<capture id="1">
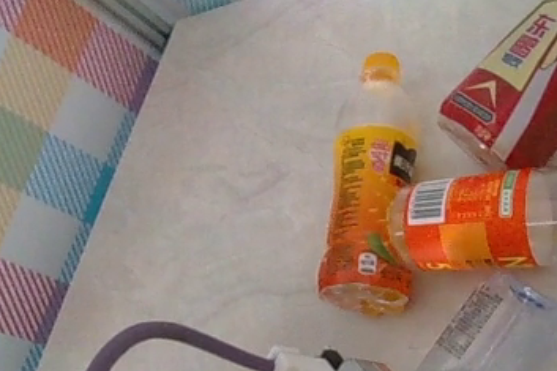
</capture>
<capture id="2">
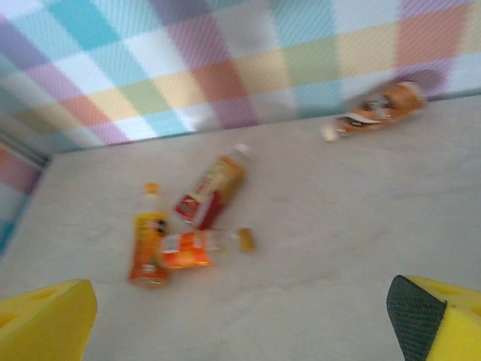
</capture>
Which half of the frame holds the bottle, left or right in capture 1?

Right

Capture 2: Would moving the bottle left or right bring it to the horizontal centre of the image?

Right

